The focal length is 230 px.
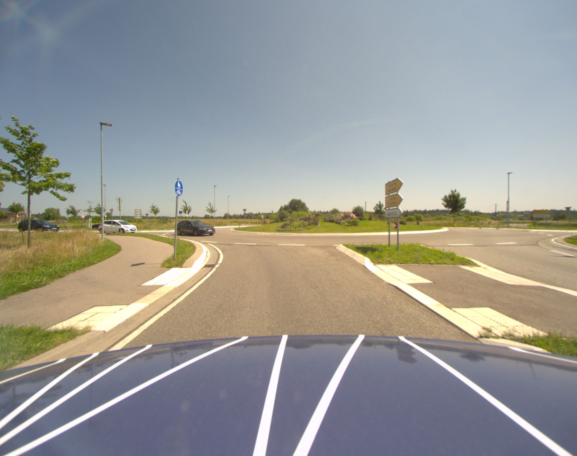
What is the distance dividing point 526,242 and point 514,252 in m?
5.38

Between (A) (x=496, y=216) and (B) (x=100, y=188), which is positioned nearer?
(B) (x=100, y=188)

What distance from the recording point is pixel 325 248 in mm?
11704

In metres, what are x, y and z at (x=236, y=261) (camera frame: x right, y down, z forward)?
(-2.00, 1.28, 8.62)

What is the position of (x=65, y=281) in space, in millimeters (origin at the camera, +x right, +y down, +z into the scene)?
(-6303, 1510, 6335)

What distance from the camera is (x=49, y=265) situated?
6830mm

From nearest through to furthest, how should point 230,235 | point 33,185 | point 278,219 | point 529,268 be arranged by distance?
point 529,268
point 33,185
point 230,235
point 278,219

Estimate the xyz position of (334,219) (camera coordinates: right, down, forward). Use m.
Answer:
(5.16, -1.03, 25.63)

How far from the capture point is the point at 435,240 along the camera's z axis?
14960mm

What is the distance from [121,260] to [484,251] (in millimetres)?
15630

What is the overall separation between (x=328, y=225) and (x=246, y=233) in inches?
331

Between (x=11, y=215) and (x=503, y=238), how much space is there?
363ft

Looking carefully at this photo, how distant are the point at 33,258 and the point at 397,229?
915 inches

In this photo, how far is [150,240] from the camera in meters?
17.8

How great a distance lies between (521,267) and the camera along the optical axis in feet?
23.7

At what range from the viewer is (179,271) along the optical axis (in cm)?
701

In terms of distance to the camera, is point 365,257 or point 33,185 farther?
point 33,185

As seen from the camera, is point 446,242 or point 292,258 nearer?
point 292,258

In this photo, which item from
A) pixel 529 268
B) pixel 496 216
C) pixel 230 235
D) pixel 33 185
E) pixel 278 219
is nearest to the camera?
pixel 529 268

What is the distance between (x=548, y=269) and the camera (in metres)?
6.99

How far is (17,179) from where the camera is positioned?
963 centimetres

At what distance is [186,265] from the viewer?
24.2 ft

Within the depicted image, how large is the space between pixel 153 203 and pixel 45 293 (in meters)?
73.6
